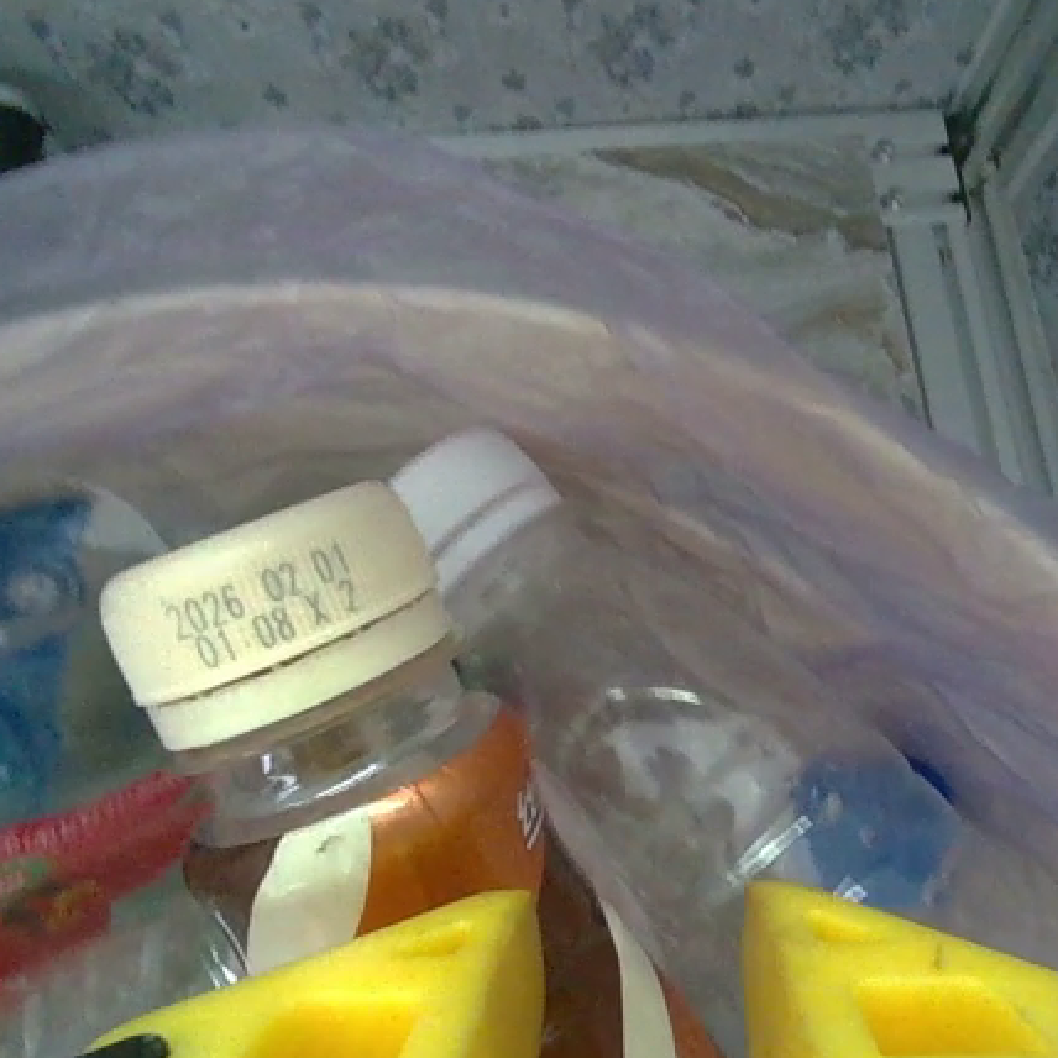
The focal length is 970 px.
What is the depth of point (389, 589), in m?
0.098
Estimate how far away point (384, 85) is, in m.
0.465
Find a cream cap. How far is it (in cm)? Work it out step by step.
Location: (248, 626)
Edge pixels: (123, 675), (428, 559)
Span in pixels = sqrt((428 - 123)**2 + (675 - 559)**2) = 326 px
Physical span ~ 3.2 cm
Depth = focal length * physical span / span in pixels = 970 * 3.2 / 326 = 9.5 cm
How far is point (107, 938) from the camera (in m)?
0.139
